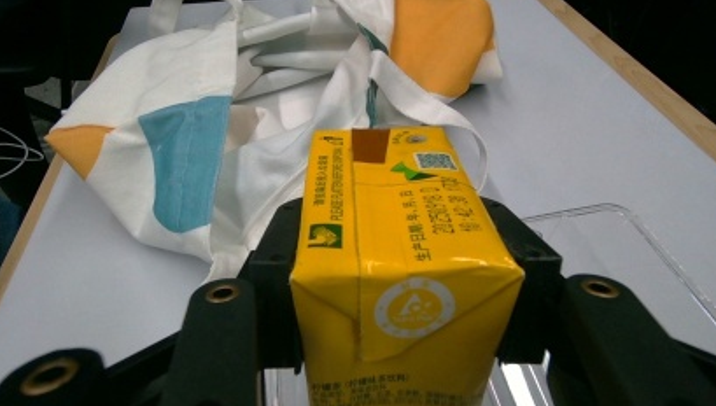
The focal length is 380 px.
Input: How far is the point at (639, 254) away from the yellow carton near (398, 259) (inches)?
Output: 9.8 inches
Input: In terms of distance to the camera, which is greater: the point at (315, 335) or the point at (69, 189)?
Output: Farther: the point at (69, 189)
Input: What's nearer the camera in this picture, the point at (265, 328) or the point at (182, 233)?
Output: The point at (265, 328) is the nearer one.
